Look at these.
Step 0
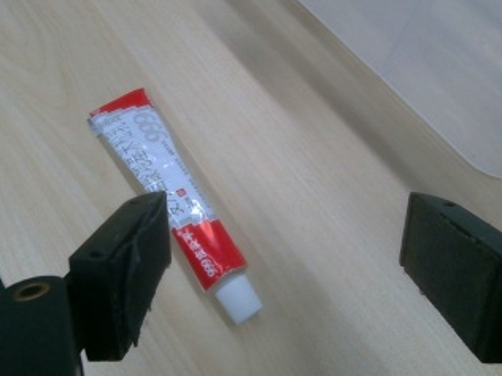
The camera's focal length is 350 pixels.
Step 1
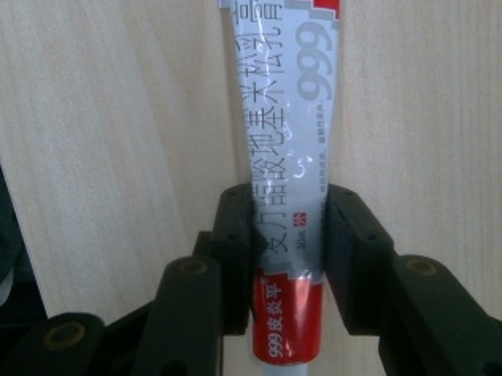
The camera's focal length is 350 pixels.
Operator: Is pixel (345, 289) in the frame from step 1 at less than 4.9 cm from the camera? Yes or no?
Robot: No
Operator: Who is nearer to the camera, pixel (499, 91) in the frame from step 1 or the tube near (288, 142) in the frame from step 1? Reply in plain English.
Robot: Pretty sure it's the tube near (288, 142) in the frame from step 1.
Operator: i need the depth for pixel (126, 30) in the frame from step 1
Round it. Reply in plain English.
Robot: Roughly 10 cm from the viewpoint.
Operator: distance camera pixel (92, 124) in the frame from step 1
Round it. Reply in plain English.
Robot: Looks like 11 cm.
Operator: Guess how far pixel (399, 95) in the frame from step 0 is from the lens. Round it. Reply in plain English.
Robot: Around 19 cm.
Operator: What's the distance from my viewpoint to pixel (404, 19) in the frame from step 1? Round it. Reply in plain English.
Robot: Approximately 10 cm.
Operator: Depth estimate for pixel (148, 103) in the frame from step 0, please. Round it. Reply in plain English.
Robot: 18 cm from the camera.
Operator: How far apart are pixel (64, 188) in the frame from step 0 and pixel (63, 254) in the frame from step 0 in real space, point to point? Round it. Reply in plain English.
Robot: Approximately 3 cm.
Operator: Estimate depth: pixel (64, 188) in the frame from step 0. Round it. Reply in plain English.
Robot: 17 cm or so.
